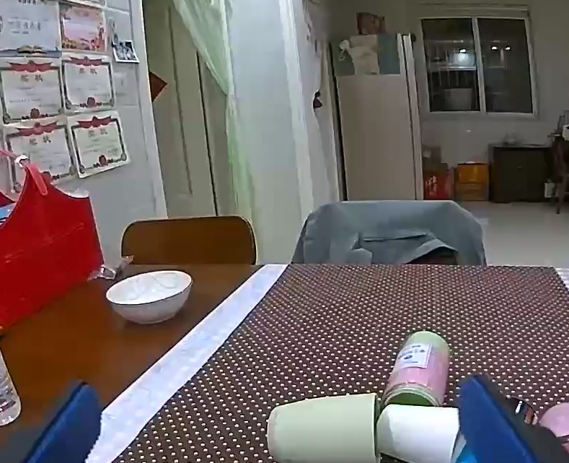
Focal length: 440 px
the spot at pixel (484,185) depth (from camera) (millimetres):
4585
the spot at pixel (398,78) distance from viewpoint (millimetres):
3694
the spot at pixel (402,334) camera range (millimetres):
650
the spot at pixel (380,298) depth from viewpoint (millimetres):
783
